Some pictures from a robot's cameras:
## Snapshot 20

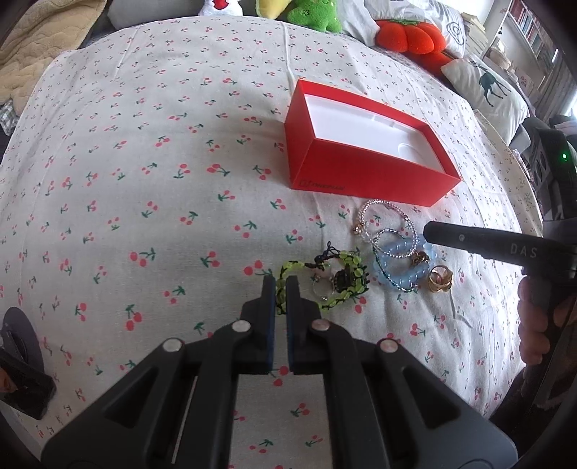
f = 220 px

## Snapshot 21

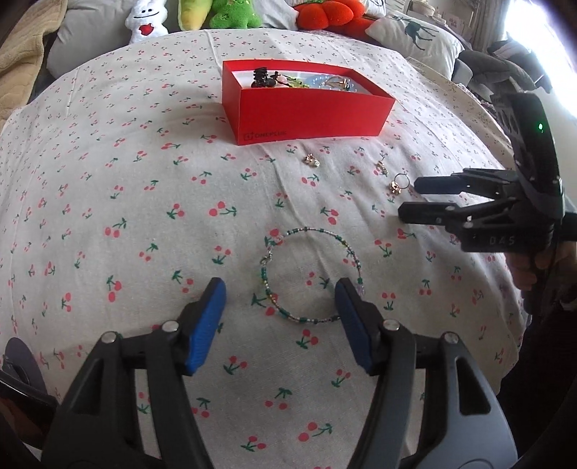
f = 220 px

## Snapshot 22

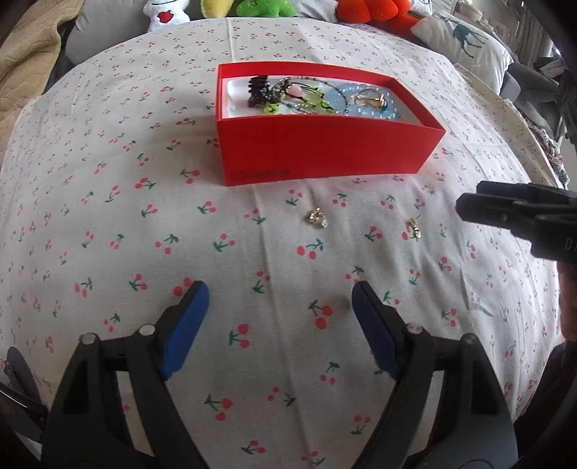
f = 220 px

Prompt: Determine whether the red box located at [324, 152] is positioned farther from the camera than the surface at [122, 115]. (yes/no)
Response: No.

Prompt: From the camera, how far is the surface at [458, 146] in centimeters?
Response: 21.1 centimeters.

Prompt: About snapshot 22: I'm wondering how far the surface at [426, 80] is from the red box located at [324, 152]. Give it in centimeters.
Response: 42.5 centimeters.

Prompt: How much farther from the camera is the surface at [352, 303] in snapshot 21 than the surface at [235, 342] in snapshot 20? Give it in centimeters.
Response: 2.6 centimeters.

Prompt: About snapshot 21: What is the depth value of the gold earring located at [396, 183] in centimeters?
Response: 19.4 centimeters.

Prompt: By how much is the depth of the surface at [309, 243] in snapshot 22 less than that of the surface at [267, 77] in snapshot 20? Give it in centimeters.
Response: 11.6 centimeters.

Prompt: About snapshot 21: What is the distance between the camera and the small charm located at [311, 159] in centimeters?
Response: 18.9 centimeters.

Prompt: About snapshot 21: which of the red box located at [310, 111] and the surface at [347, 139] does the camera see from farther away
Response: The surface at [347, 139].

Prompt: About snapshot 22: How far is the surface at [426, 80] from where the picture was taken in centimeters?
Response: 31.6 centimeters.

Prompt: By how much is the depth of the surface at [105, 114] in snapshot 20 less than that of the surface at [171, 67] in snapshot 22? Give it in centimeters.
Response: 5.9 centimeters.

